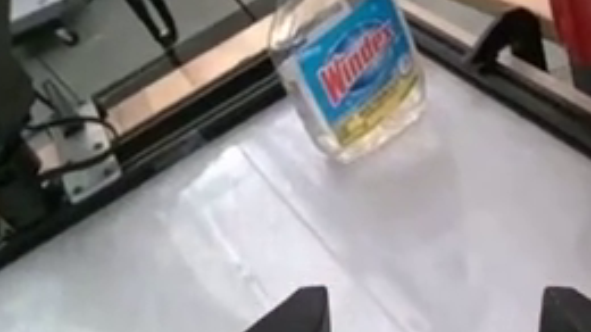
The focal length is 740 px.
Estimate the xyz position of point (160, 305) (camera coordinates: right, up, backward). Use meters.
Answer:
(-0.099, -0.104, -0.553)

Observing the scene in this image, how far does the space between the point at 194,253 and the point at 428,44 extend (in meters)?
0.266

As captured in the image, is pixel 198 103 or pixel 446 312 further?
pixel 198 103

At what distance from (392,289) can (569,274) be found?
0.113 meters

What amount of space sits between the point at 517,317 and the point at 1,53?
0.422m

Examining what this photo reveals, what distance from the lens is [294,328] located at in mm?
87

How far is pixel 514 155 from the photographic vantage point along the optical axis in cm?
51.9

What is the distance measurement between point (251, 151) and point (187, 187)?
0.211ft

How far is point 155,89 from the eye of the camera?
2.589ft

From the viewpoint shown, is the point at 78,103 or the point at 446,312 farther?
the point at 78,103

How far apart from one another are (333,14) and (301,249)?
168 millimetres

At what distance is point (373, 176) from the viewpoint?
56.7 centimetres

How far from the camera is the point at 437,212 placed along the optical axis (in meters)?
0.508

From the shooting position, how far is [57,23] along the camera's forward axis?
2925 mm

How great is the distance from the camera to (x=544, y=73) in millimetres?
544

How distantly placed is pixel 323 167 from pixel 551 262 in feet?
0.727

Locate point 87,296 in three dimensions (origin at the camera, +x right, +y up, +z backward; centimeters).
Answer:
(-16.4, -10.5, -59.7)

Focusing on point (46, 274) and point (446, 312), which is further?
point (46, 274)

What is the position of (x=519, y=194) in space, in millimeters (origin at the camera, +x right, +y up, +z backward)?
(153, -20, -489)

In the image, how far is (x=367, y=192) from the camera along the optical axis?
55.7 centimetres

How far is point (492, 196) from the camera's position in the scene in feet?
1.632
